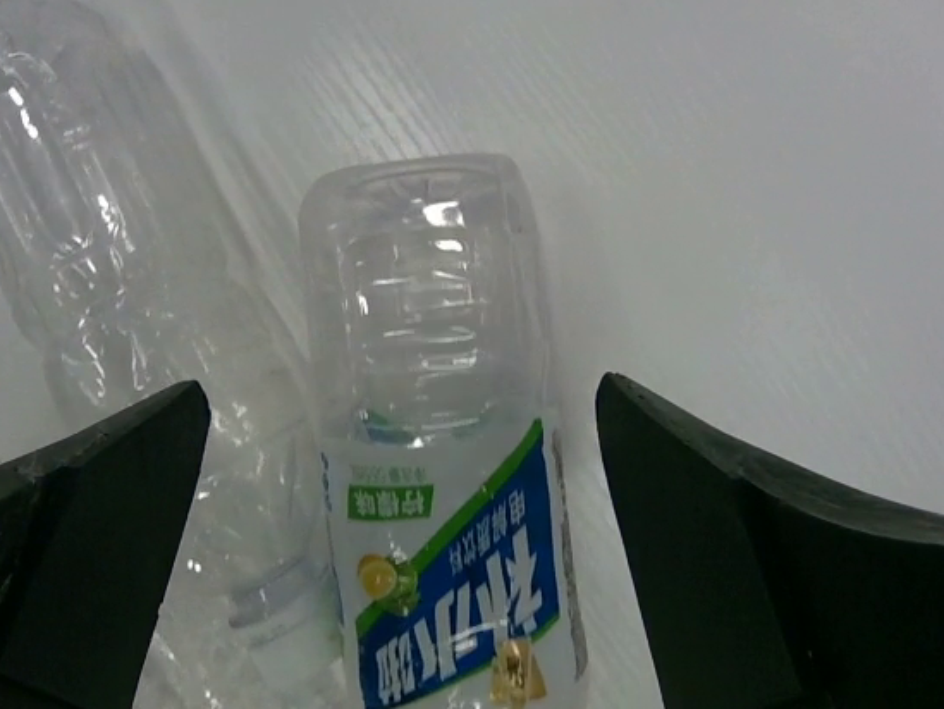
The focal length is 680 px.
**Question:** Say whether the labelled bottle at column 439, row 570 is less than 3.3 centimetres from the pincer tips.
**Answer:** Nope

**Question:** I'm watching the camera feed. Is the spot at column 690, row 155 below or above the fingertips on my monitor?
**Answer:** Above

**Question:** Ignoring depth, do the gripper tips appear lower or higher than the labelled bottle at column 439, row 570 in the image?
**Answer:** Higher

